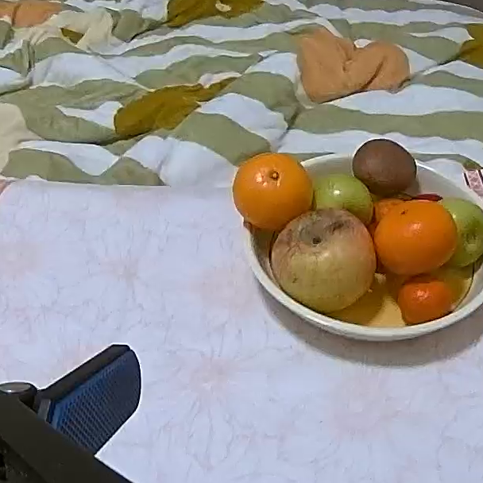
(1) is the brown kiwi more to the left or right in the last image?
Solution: right
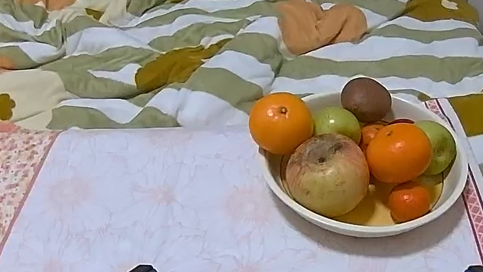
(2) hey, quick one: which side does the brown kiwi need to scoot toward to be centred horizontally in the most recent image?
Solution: left
